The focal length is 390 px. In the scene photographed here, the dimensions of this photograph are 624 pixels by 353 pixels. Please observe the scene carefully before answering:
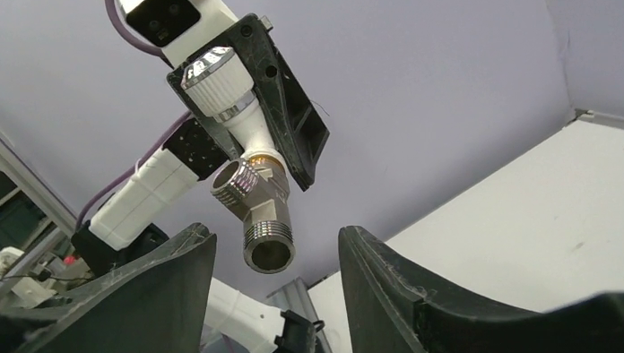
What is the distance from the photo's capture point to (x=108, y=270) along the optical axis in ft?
1.544

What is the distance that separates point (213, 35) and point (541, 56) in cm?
82.2

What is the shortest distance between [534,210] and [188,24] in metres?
0.696

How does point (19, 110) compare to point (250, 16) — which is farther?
point (19, 110)

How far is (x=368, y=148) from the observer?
2.725 feet

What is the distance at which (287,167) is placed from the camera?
22.7cm

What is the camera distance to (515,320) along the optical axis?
0.142 ft

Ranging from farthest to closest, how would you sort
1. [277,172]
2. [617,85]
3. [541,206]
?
[617,85]
[541,206]
[277,172]

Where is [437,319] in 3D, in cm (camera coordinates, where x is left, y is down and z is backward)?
(-2.0, 2.3, -6.2)

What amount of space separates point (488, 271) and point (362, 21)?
1.636 feet

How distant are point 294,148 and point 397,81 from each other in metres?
0.616

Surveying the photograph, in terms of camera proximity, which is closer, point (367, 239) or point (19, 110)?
point (367, 239)

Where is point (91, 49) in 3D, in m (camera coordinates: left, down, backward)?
(0.369, -0.212, -0.618)

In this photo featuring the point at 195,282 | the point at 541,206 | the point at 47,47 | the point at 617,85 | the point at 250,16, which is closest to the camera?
the point at 195,282

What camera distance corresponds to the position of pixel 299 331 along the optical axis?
0.581 metres

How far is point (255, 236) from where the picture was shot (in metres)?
0.146

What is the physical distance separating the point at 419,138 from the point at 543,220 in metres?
0.281

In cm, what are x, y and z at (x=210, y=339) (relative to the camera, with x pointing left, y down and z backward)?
(23.1, 36.9, -85.3)

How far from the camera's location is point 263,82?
0.247 metres

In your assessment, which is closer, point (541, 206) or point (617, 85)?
point (541, 206)

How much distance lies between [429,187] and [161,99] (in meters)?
0.605

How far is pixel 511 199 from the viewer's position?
782 mm

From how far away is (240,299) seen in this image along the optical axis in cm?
55.3
